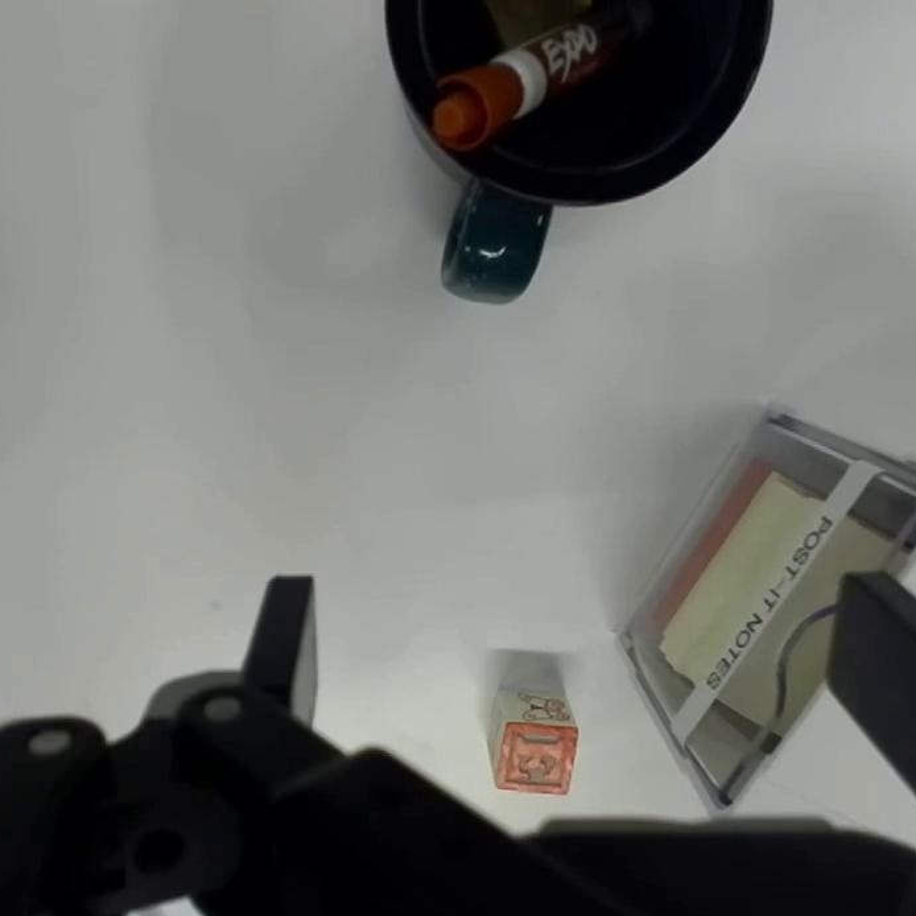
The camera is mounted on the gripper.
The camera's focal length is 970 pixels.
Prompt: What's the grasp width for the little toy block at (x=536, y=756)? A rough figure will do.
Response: ~0.03 m

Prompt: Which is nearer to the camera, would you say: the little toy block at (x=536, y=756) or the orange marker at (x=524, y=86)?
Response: The orange marker

